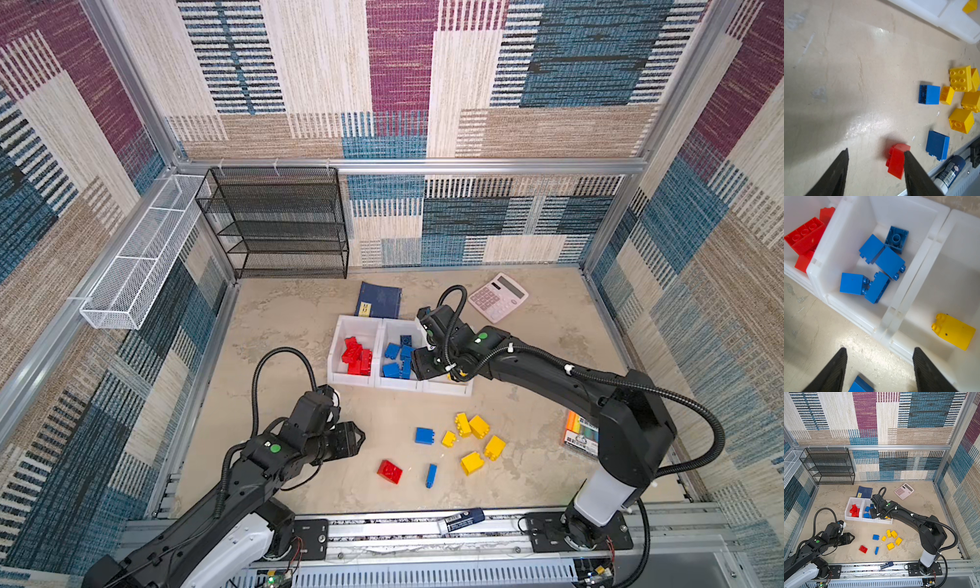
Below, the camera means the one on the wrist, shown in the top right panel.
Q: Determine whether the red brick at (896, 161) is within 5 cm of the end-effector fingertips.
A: No.
